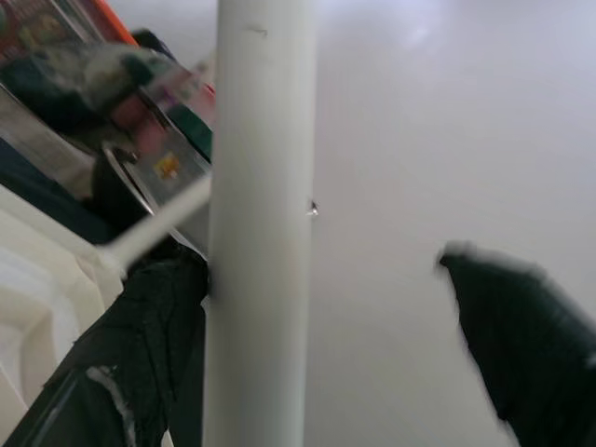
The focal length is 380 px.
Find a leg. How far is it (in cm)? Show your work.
Pixel: (261, 224)
Opposite edges: (210, 221), (310, 225)
Span in the image = √((310 − 210)² + (225 − 221)²) = 100 px
Real span ≈ 2.7 cm
Depth = focal length × real span / span in the image = 380 × 2.7 / 100 = 10.3 cm
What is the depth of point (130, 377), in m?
0.061
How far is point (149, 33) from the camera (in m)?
0.876
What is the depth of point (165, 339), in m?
0.072
